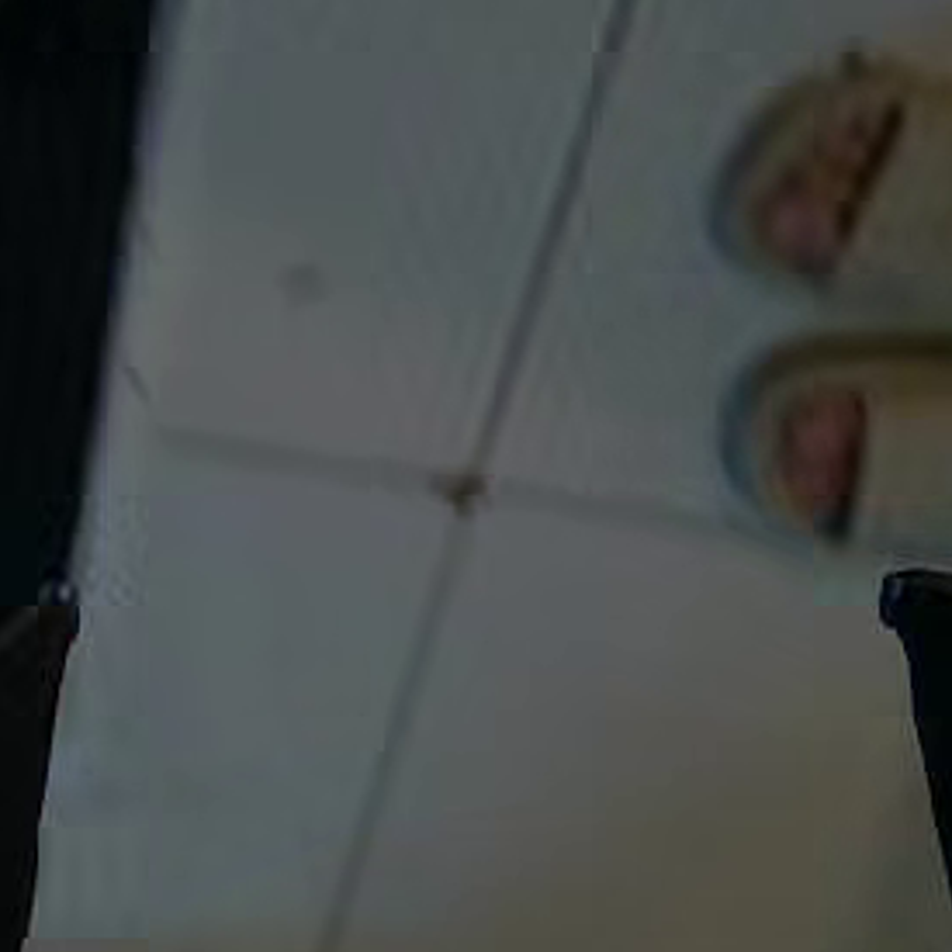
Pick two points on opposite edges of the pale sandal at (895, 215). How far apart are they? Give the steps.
True size ≈ 11.4 cm
Opposite edges: (862, 303), (948, 76)
Size in the image = sqrt((948 - 862)^2 + (303 - 76)^2) = 243 px
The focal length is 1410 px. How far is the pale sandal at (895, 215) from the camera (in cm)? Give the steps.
Depth = focal length * true size / size in the image = 1410 * 11.4 / 243 = 66.1 cm
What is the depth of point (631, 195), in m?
0.668
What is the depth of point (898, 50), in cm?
67.0
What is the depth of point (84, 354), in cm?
64.0
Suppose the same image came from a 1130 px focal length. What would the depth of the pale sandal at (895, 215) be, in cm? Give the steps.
Depth = focal length * true size / size in the image = 1130 * 11.4 / 243 = 53.0 cm
